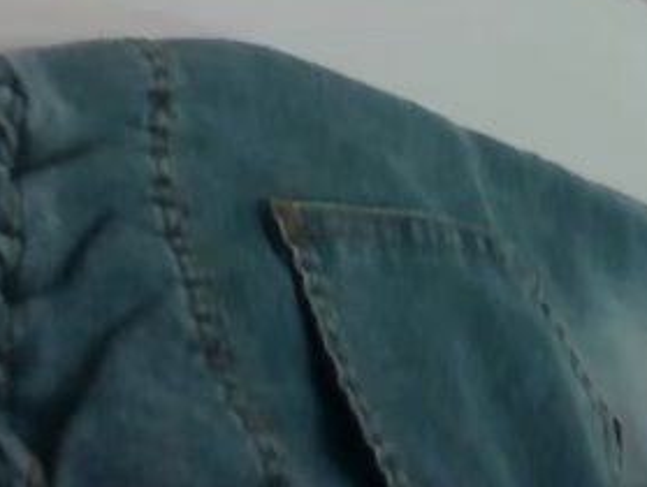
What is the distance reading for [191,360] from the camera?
0.892 feet

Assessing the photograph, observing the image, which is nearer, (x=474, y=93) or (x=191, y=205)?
(x=191, y=205)

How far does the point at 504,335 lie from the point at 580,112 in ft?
0.564

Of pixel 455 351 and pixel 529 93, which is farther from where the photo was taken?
pixel 529 93

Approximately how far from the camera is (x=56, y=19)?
1.049 ft

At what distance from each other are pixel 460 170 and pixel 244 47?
96 mm

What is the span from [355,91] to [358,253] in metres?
0.050

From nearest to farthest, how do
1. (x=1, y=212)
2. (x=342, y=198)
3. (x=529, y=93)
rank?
(x=1, y=212) < (x=342, y=198) < (x=529, y=93)

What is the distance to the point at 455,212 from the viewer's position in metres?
0.394

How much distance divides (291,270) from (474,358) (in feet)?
0.229

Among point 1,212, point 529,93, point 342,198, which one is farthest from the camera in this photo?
point 529,93

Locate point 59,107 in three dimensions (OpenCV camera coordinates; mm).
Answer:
(-49, -25, 263)

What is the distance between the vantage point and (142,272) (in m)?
0.277

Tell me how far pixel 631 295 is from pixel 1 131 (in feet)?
0.896

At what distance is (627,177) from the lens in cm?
53.2

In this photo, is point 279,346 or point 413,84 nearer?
point 279,346

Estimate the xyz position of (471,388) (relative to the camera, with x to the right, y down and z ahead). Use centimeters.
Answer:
(3.8, 3.7, 35.9)

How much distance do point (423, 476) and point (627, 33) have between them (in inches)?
13.97

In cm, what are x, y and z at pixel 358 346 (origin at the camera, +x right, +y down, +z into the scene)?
(0.8, 2.4, 32.5)

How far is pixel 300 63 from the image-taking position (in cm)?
35.1

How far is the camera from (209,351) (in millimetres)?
280

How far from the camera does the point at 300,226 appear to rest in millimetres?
330

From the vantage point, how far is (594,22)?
58.7 cm
